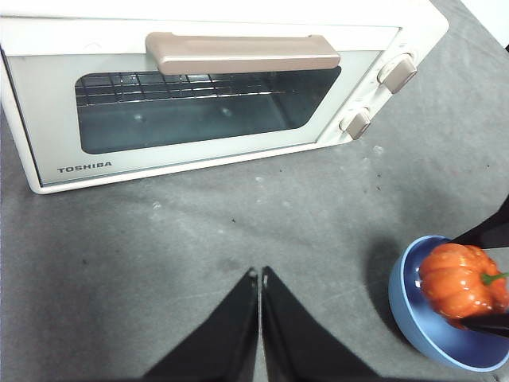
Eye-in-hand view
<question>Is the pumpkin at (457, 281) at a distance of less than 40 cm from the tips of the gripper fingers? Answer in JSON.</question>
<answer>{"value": true}</answer>
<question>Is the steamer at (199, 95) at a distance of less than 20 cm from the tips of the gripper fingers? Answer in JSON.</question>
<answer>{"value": false}</answer>
